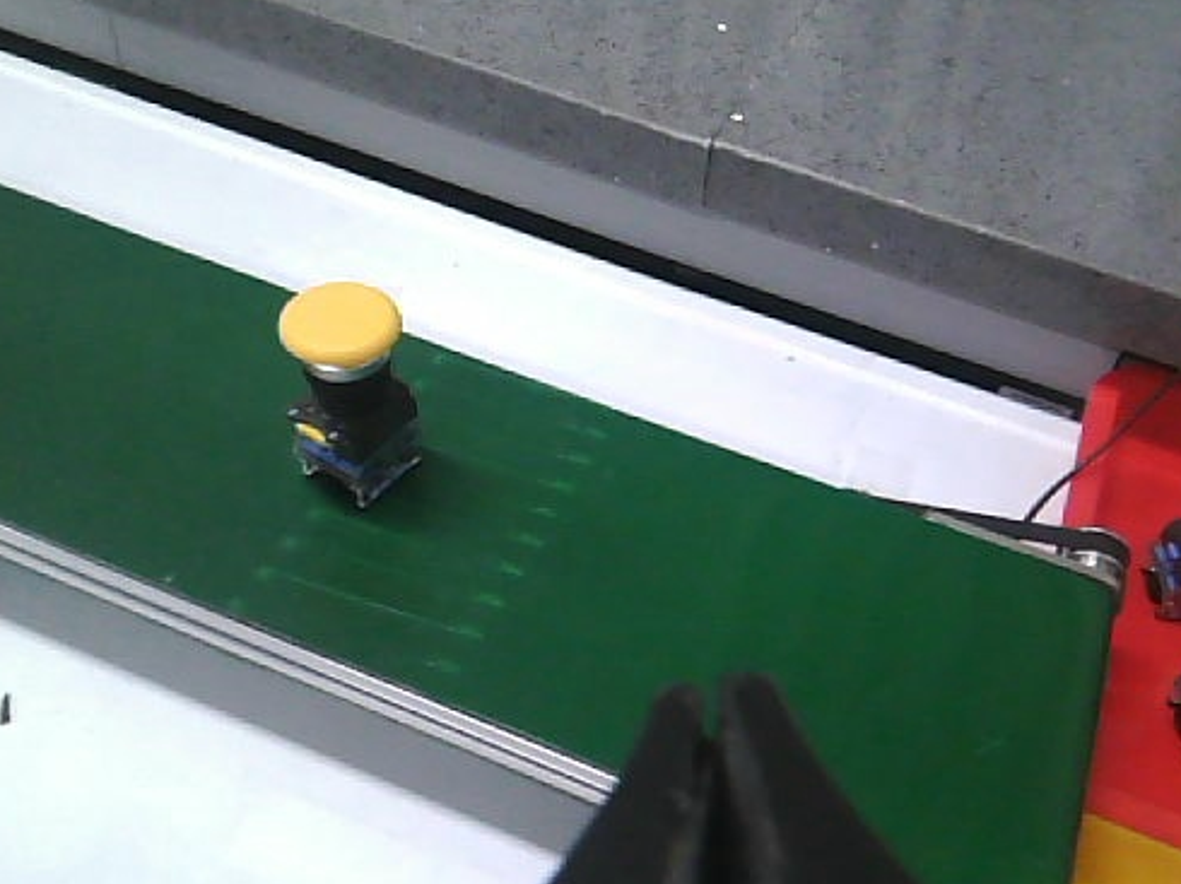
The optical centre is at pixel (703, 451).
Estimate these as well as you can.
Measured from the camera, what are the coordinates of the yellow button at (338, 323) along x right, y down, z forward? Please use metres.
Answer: (-0.117, -0.041, 0.381)
